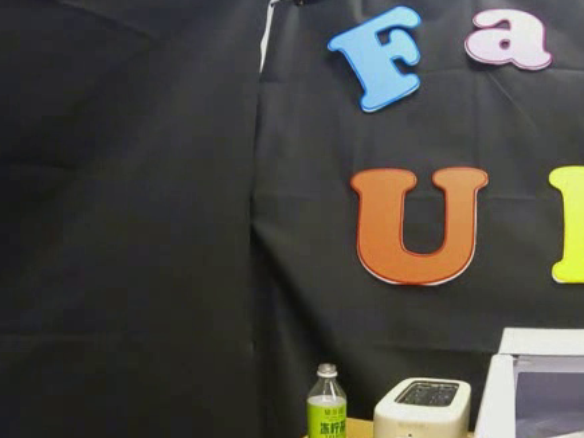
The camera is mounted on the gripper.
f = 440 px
Guess how far the spot at 214,94 is from the lens. Give it in mm.

Approximately 993 millimeters.

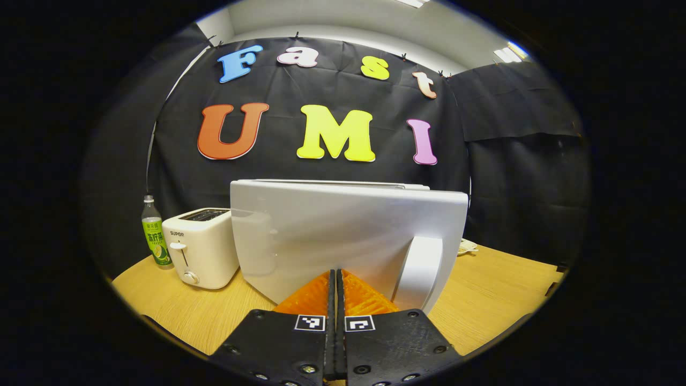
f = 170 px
Guess how far the spot at 350,151 is from the lens. Give it in mm.

Approximately 673 millimeters.

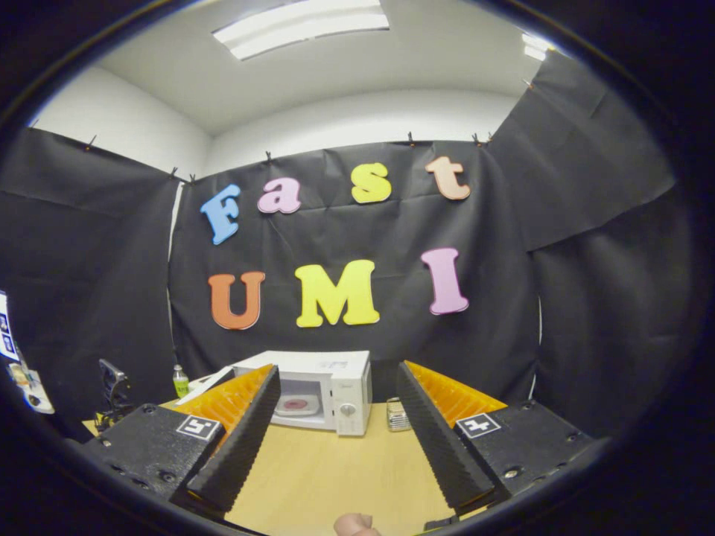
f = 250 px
Guess how far the spot at 362,233 is from the lens. Give it in mm.

Approximately 1022 millimeters.

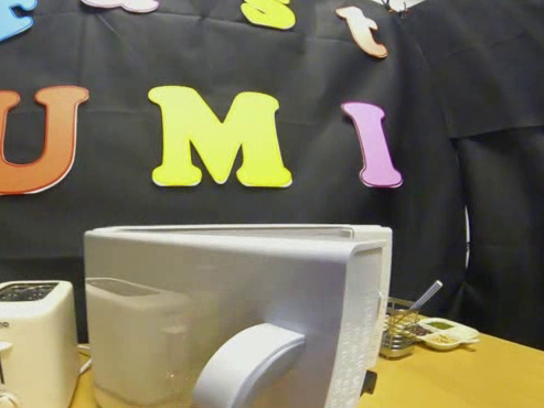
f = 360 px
Guess how far the spot at 348,206 is from the lens. Give it in mm.

Approximately 899 millimeters.

